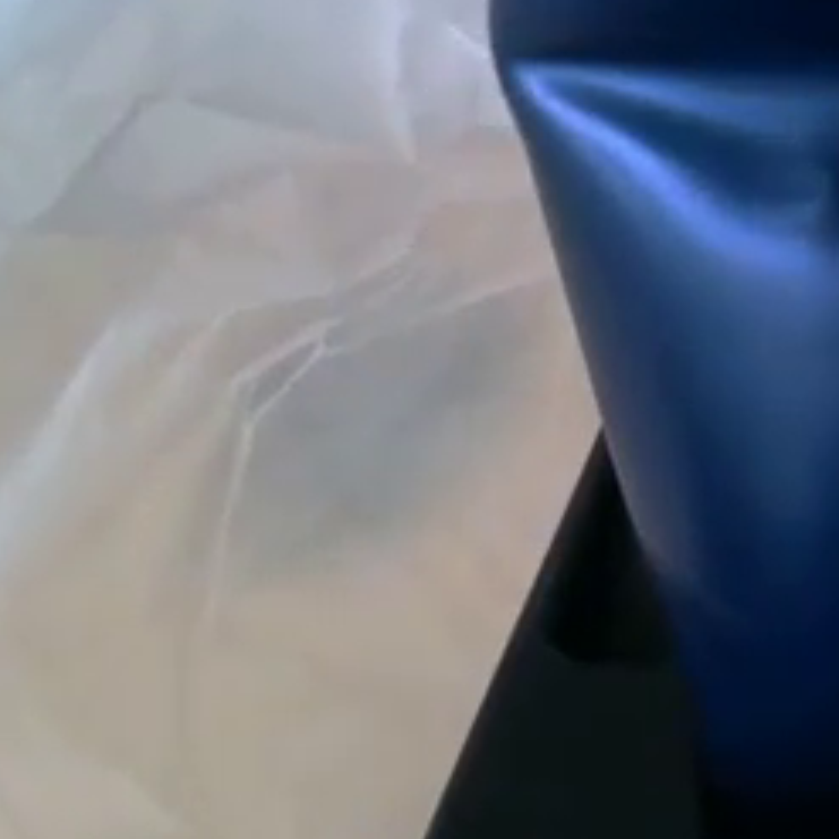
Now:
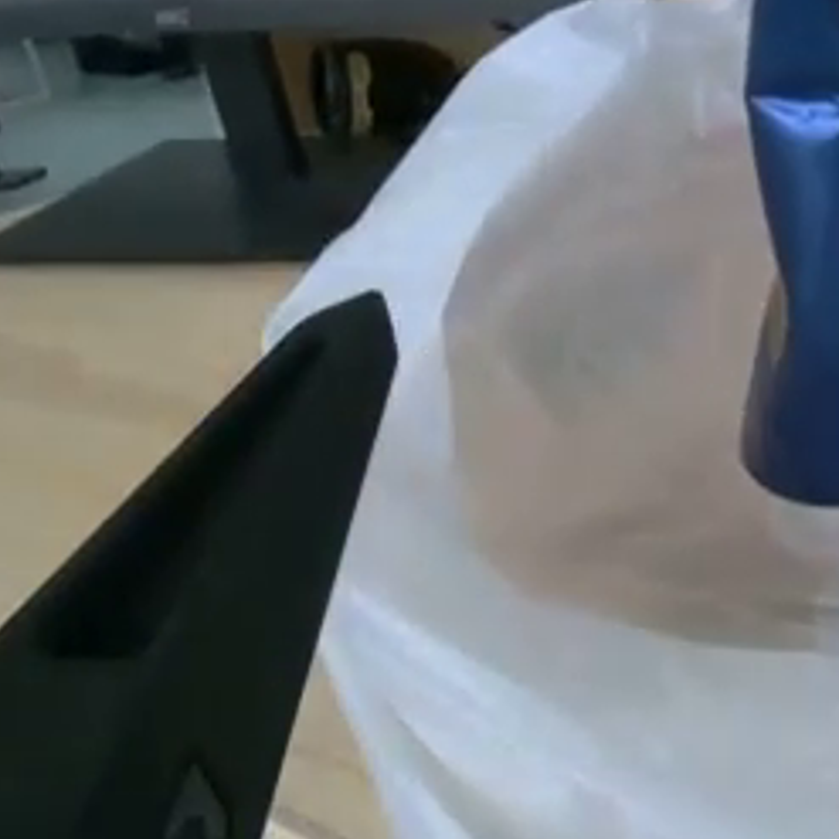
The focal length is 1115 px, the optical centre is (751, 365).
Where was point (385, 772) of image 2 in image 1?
out of view
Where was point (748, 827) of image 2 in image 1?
out of view
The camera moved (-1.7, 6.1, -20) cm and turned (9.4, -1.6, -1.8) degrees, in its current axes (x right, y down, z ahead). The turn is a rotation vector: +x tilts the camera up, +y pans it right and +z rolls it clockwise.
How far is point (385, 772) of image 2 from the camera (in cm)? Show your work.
Match in image 1: out of view, so can't triangulate
Depth by eye ≈ 18.1 cm
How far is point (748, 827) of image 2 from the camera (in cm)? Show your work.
Match in image 1: out of view, so can't triangulate
Depth by eye ≈ 18.0 cm
